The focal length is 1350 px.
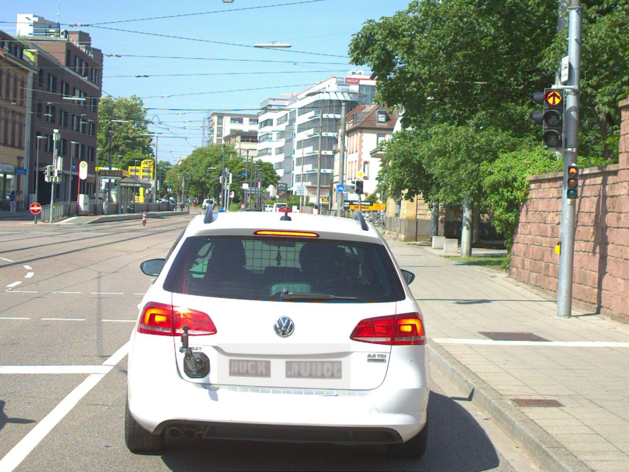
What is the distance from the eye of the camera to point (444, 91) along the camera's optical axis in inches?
1290

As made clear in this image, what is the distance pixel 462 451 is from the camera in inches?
334

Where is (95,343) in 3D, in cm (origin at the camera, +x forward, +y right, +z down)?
(1372, -223, 109)

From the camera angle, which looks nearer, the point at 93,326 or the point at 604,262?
the point at 93,326

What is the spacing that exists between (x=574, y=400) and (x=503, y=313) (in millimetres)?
9384

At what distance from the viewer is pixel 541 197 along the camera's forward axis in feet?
83.0

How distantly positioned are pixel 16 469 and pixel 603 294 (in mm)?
13674

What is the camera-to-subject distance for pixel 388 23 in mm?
32286

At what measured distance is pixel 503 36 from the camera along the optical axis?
90.2 ft

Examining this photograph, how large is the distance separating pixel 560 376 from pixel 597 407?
74.3 inches

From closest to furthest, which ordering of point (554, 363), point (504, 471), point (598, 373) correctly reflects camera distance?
point (504, 471) → point (598, 373) → point (554, 363)

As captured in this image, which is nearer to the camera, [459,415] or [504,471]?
[504,471]

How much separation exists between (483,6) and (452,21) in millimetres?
3185

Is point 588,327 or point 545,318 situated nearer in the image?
point 588,327

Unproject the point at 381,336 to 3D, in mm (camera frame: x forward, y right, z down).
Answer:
(7089, 350, 524)

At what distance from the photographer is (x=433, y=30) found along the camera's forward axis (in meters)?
30.6

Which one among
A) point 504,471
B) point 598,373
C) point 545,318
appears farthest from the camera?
point 545,318

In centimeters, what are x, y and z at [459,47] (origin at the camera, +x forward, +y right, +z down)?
(2967, 319, -412)

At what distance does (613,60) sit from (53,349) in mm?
16210

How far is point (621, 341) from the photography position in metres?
15.2

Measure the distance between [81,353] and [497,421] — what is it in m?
4.66

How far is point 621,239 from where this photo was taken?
18.9m

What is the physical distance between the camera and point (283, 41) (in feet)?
203
